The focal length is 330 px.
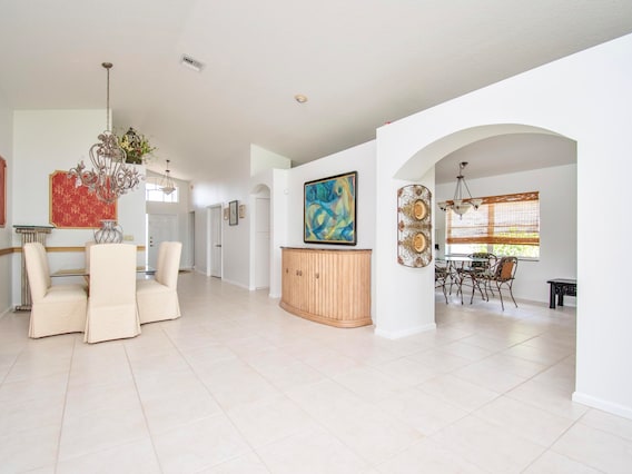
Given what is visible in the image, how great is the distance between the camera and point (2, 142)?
4175mm

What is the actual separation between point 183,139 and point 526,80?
6374 mm

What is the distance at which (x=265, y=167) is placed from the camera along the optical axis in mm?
6900

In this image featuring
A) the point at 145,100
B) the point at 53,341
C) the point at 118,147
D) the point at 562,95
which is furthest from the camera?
the point at 145,100

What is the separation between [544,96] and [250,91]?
3.62 meters

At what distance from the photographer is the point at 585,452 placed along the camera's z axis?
5.71 feet

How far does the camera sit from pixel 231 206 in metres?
7.56

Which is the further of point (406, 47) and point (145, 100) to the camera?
point (145, 100)

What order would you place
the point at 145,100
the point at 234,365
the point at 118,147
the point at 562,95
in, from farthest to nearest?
the point at 145,100, the point at 118,147, the point at 234,365, the point at 562,95

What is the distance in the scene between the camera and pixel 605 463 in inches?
65.4

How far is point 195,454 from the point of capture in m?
1.62

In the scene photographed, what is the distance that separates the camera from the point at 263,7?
313 cm

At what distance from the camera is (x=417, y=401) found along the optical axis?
7.31ft

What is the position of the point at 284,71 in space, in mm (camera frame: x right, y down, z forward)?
(-402, -2056, 4088)

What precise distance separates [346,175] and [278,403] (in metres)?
3.24

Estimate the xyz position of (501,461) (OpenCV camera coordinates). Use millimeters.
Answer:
(895, 1088, 1641)

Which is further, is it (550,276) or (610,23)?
(550,276)

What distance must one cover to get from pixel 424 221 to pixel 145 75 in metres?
4.19

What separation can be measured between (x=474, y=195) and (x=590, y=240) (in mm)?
4621

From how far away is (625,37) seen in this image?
207 centimetres

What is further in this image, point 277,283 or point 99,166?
point 277,283

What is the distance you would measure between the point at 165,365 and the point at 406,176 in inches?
118

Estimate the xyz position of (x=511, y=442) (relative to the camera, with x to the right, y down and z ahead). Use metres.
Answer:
(1.03, 1.09, 1.80)
